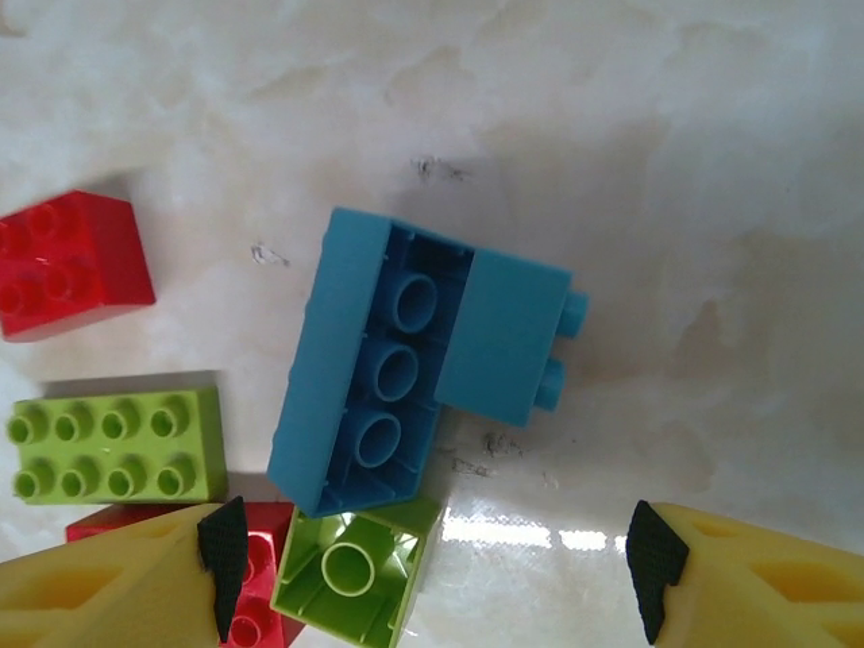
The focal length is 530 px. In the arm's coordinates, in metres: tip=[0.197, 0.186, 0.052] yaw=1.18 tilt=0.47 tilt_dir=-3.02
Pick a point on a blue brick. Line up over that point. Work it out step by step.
Blue brick: pixel (500, 371)
Going straight down, the gripper lands at: (476, 460)
Gap right in the image ≈ 0.010 m
Gap up in the image ≈ 0.027 m
Image right, in the arm's axes = (cos(yaw), sin(yaw)) = (cos(1.18), sin(1.18)) = (0.381, 0.925)
Image up, in the arm's axes = (-sin(yaw), cos(yaw)) = (-0.925, 0.381)
Move = gap right * image right + gap up * image up = 0.010 * (0.381, 0.925) + 0.027 * (-0.925, 0.381) = (-0.021, 0.020) m
Goal = tip + move = (0.197, 0.186) + (-0.021, 0.020) = (0.176, 0.206) m
Distance to move = sqrt((-0.021)^2 + 0.020^2) = 0.029 m
Lined up to begin with (within 0.02 m)? 0.029 >= 0.02, so no
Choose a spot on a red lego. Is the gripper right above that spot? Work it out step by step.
Red lego: pixel (73, 263)
Going straight down, the gripper lands at: (476, 460)
Gap right in the image ≈ -0.107 m
Gap up in the image ≈ 0.051 m
Image right, in the arm's axes = (cos(yaw), sin(yaw)) = (cos(1.18), sin(1.18)) = (0.381, 0.925)
Image up, in the arm's axes = (-sin(yaw), cos(yaw)) = (-0.925, 0.381)
Move = gap right * image right + gap up * image up = -0.107 * (0.381, 0.925) + 0.051 * (-0.925, 0.381) = (-0.088, -0.080) m
Goal = tip + move = (0.197, 0.186) + (-0.088, -0.080) = (0.109, 0.106) m
Distance to move = sqrt((-0.088)^2 + (-0.080)^2) = 0.119 m
Lined up (within 0.02 m)? 0.119 >= 0.02, so no
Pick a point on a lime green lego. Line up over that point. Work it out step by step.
Lime green lego: pixel (124, 446)
Going straight down, the gripper lands at: (476, 460)
Gap right in the image ≈ -0.100 m
Gap up in the image ≈ 0.000 m
Image right, in the arm's axes = (cos(yaw), sin(yaw)) = (cos(1.18), sin(1.18)) = (0.381, 0.925)
Image up, in the arm's axes = (-sin(yaw), cos(yaw)) = (-0.925, 0.381)
Move = gap right * image right + gap up * image up = -0.100 * (0.381, 0.925) + 0.000 * (-0.925, 0.381) = (-0.038, -0.093) m
Goal = tip + move = (0.197, 0.186) + (-0.038, -0.093) = (0.159, 0.093) m
Distance to move = sqrt((-0.038)^2 + (-0.093)^2) = 0.100 m
Lined up to begin with (within 0.02 m)? 0.100 >= 0.02, so no
